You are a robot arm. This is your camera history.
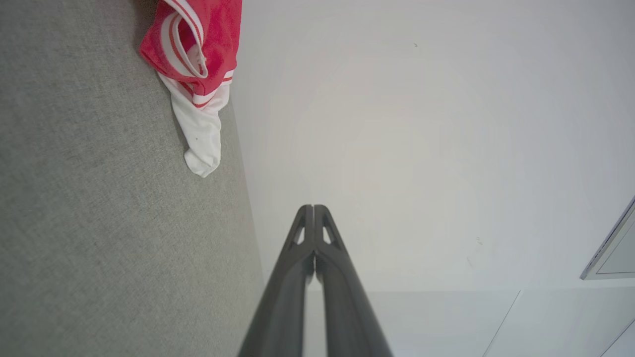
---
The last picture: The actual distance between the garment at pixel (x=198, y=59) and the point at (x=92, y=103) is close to 68 mm.
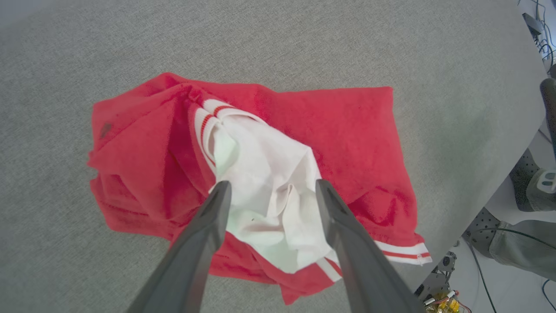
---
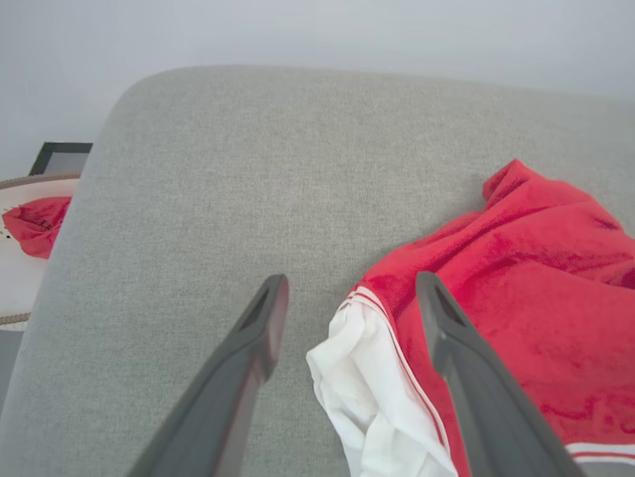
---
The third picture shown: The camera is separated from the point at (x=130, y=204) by 308 mm.
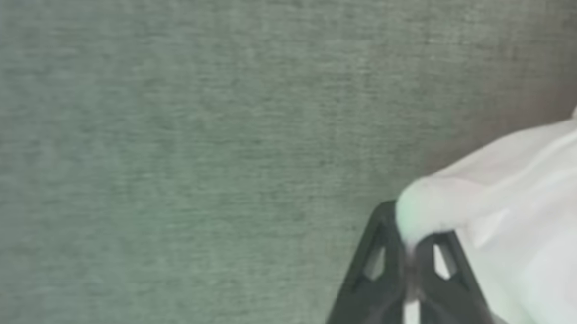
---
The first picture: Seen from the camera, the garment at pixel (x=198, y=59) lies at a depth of 164 mm.
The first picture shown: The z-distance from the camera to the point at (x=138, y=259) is 164 mm.
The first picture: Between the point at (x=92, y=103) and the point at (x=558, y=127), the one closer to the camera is the point at (x=92, y=103).
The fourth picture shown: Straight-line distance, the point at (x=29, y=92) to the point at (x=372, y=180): 70 mm.
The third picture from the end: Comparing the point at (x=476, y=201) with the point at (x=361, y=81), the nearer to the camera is the point at (x=361, y=81).
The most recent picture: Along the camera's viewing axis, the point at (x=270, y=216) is 116 mm out.
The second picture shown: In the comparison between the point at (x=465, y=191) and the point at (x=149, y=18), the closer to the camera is the point at (x=149, y=18).
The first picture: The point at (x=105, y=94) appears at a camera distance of 142 mm.
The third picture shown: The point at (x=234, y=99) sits 358 mm from the camera.
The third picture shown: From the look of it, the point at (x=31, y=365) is 261 mm from the camera.
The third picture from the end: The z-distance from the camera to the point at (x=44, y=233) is 152 mm.
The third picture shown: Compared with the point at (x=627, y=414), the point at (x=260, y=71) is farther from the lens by 182 mm.
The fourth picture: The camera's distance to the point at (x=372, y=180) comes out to 112 mm.
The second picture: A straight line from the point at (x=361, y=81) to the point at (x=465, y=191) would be 213 mm long.
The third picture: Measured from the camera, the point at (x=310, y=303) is 249 mm away.
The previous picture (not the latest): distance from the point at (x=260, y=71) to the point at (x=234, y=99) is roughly 59 mm
